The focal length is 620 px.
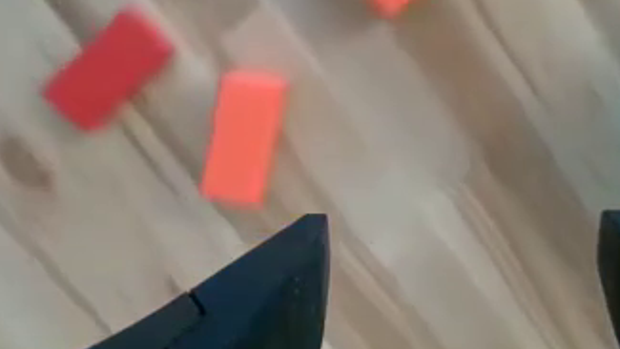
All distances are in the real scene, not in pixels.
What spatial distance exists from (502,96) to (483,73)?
17mm

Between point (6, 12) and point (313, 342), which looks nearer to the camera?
point (313, 342)

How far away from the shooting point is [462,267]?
13.69 inches

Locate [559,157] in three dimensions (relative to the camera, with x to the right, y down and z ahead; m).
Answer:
(0.139, -0.009, 0.328)

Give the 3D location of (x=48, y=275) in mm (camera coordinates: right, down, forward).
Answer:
(-139, 54, 366)

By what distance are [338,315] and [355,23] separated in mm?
164

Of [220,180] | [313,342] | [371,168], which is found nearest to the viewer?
[313,342]

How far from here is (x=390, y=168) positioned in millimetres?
337

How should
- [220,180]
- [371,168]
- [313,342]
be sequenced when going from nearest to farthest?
[313,342] < [220,180] < [371,168]

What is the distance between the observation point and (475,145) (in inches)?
13.02

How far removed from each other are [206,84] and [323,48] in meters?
0.064

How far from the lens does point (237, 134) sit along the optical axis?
0.307 m

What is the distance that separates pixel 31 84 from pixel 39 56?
0.051ft

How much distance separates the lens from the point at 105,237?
358 mm

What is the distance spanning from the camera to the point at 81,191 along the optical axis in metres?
0.353

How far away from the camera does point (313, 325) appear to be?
0.096m

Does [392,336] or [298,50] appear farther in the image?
[392,336]

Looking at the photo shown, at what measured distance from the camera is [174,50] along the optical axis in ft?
1.077

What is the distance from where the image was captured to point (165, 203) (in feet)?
1.151

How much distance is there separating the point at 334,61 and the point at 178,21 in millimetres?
82

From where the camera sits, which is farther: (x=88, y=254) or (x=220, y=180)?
(x=88, y=254)

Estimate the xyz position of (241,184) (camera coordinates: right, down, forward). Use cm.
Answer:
(-3.2, 0.4, 31.3)
